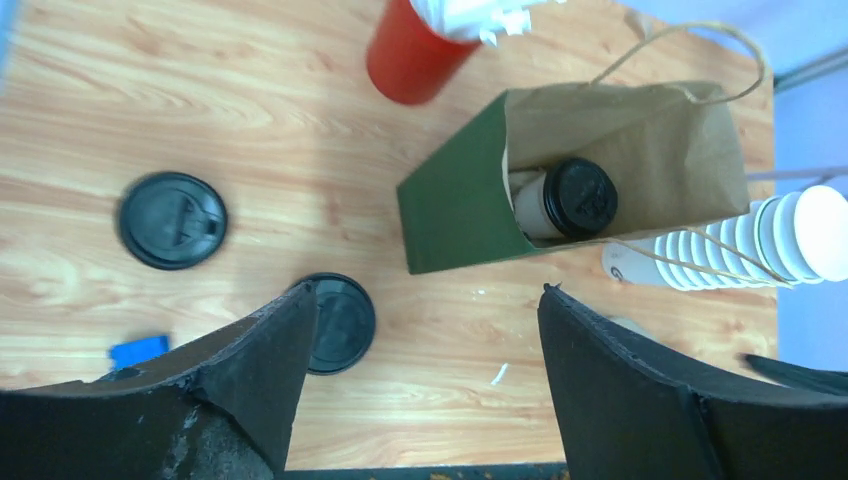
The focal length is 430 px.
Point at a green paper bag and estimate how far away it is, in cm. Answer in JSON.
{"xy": [652, 130], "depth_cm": 41.3}
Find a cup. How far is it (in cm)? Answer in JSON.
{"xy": [413, 59], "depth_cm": 44.7}
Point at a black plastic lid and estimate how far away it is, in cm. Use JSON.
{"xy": [172, 214], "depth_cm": 40.8}
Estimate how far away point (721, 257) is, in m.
0.450
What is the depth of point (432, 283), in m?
0.534
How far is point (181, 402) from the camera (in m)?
0.068
